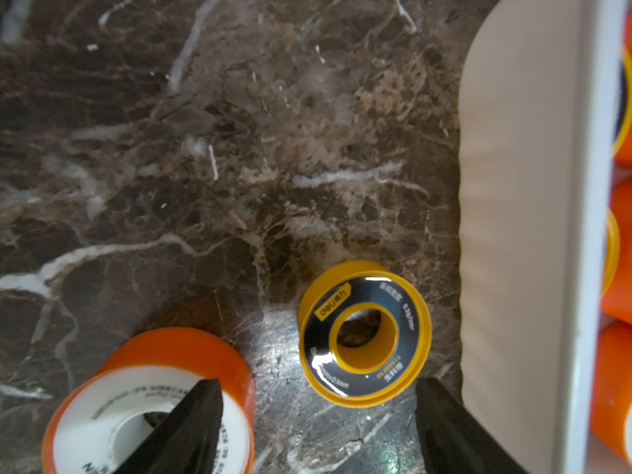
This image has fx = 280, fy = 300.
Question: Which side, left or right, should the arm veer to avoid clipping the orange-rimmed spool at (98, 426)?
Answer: right

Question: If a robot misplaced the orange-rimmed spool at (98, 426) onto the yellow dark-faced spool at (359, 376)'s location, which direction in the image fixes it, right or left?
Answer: left

